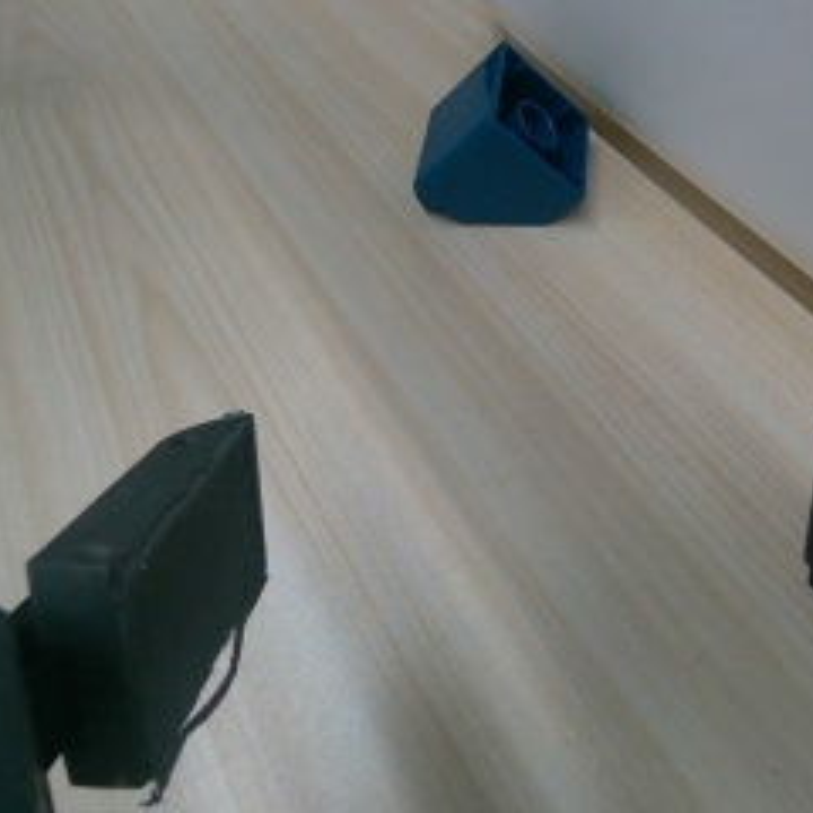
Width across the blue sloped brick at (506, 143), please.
4.4 cm
